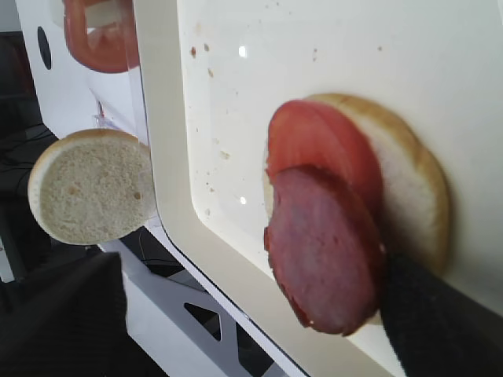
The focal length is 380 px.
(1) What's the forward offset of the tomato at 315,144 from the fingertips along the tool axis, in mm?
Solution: 32
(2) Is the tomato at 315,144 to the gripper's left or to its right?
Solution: right
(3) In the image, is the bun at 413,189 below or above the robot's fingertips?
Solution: Above
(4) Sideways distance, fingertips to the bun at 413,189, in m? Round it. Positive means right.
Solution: 0.05
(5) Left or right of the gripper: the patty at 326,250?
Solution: right
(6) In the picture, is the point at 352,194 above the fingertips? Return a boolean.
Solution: True
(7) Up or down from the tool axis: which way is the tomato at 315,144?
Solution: up
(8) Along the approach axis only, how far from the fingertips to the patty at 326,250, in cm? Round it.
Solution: 1
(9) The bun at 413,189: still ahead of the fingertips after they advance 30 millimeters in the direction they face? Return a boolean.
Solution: False
